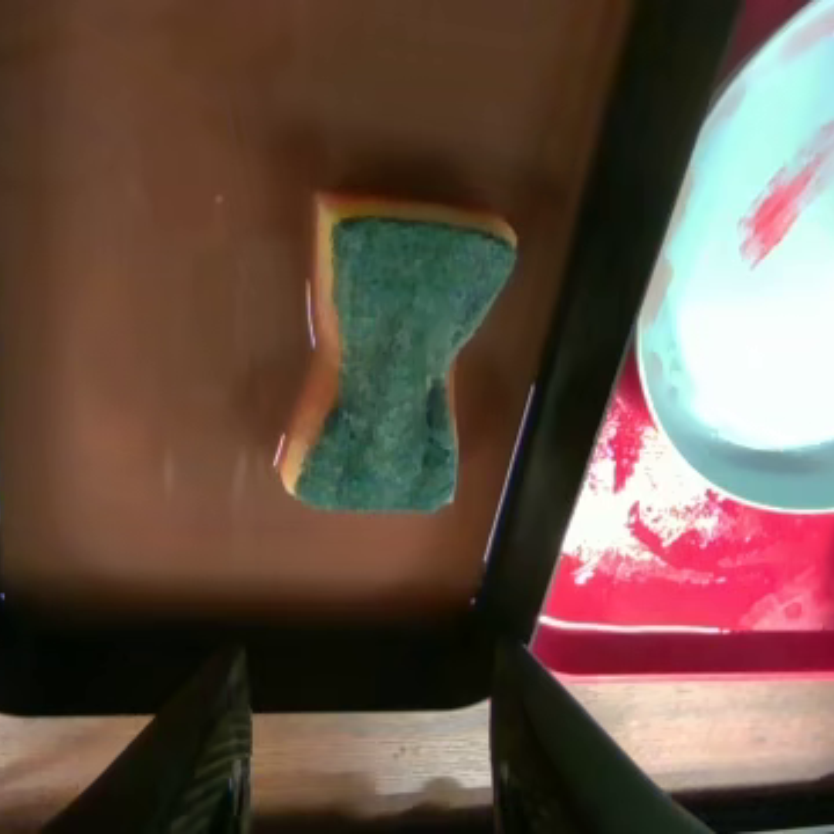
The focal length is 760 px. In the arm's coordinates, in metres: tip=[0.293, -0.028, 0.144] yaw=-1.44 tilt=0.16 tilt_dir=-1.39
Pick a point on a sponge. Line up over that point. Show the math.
Sponge: at (399, 350)
Spot straight below the gripper: (300, 315)
Offset right in the image: about 0.027 m
Offset up in the image: about -0.004 m
Image right, in the arm's axes = (cos(yaw), sin(yaw)) = (cos(-1.44), sin(-1.44)) = (0.130, -0.991)
Image up, in the arm's axes = (-sin(yaw), cos(yaw)) = (0.991, 0.130)
Move = offset right * image right + offset up * image up = 0.027 * (0.130, -0.991) + (-0.004) * (0.991, 0.130) = (0.000, -0.027) m
New position = tip + move = (0.293, -0.028) + (0.000, -0.027) = (0.293, -0.055) m
Length of the move = sqrt(0.000^2 + (-0.027)^2) = 0.027 m
Lined up to begin with (within 0.02 m)? 0.027 >= 0.02, so no
